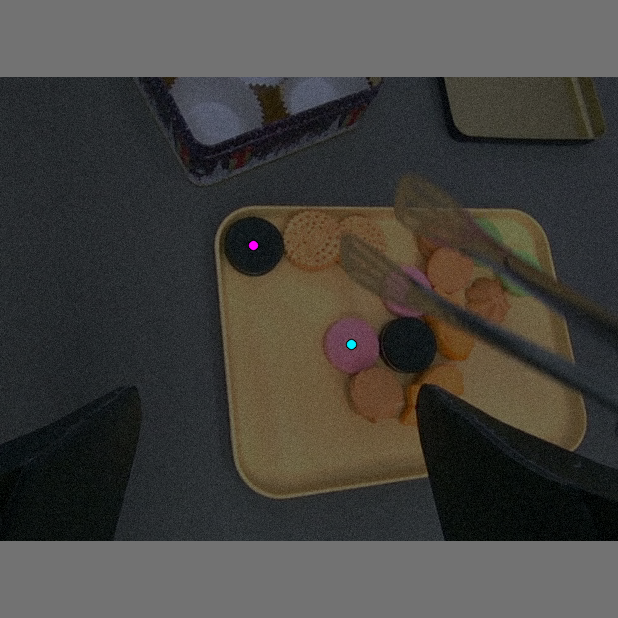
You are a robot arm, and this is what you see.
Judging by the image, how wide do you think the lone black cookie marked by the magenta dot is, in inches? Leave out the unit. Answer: 1.8
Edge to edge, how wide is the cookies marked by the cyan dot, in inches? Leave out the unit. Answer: 1.8
